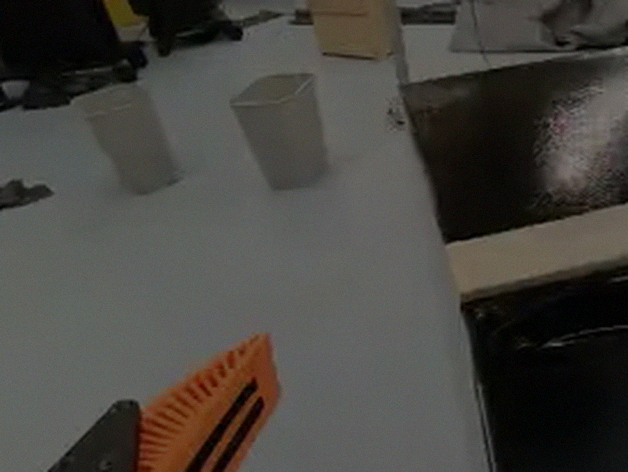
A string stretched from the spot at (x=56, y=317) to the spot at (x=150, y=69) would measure 3.13 metres.
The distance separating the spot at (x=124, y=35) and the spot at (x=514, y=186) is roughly 5.33 metres.
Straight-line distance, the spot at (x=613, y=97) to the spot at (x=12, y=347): 1.86 metres.
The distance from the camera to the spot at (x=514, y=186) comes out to 0.37 metres.
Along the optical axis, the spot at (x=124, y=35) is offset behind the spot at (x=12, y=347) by 3.28 metres.
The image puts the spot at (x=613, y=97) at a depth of 0.46 metres.
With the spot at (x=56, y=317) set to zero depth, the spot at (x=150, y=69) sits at 2.72 metres.
